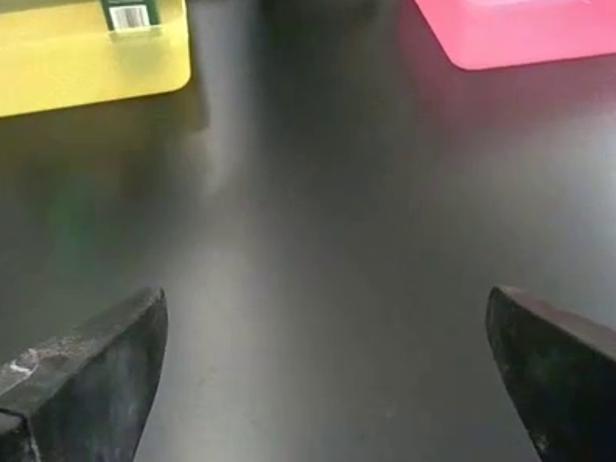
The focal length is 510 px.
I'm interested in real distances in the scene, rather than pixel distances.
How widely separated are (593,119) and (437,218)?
17.3cm

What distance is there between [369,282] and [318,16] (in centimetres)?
30.6

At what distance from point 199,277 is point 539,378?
0.256 metres

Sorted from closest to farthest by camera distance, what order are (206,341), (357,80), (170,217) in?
(206,341)
(170,217)
(357,80)

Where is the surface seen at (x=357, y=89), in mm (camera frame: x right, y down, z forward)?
(41, -120, 432)

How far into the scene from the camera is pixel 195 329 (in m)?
0.301

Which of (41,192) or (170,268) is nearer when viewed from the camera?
(170,268)

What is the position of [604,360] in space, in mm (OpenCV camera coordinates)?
(43, 19, 75)

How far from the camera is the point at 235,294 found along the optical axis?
0.315m

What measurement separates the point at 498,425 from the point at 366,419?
0.070 meters

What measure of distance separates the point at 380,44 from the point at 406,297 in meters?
0.267

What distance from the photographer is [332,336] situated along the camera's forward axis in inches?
11.78

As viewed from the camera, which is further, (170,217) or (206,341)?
(170,217)

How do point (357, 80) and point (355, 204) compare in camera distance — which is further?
point (357, 80)

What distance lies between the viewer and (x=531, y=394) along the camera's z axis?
94 millimetres

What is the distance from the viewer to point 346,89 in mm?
432

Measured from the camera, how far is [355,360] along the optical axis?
0.291m

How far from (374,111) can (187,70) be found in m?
0.159

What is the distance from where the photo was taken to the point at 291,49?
46.9cm

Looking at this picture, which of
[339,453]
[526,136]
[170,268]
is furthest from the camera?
[526,136]

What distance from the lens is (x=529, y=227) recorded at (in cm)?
34.6

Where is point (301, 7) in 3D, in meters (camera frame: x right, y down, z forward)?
(-0.007, -0.227, 0.512)

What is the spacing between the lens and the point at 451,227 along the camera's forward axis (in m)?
0.346
